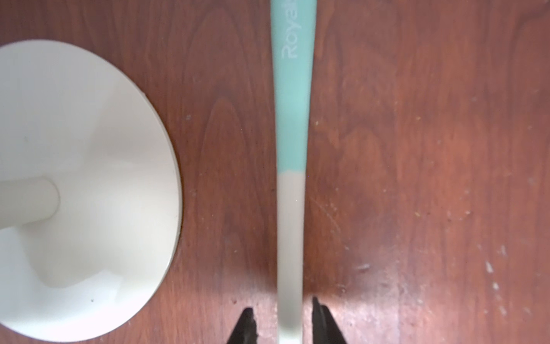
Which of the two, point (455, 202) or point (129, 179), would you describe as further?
point (129, 179)

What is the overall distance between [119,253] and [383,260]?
12.8 cm

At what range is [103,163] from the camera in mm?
132

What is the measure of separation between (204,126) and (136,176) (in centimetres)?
4.1

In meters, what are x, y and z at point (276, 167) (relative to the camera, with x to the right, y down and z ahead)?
(0.001, -0.002, 0.120)

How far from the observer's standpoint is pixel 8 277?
14.5cm

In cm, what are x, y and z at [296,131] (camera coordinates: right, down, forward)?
(0.9, -1.6, 10.9)

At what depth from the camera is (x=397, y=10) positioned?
0.106m

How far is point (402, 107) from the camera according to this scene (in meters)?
0.109

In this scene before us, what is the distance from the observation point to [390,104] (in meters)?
0.110

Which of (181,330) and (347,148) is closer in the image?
(347,148)

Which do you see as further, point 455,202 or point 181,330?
point 181,330

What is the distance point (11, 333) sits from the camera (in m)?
0.156

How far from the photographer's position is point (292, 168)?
4.33 inches

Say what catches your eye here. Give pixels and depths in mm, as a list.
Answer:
- table (483,129): 105 mm

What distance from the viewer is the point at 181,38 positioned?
0.401ft

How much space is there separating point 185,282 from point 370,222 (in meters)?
0.095

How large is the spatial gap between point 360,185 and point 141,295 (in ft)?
0.389
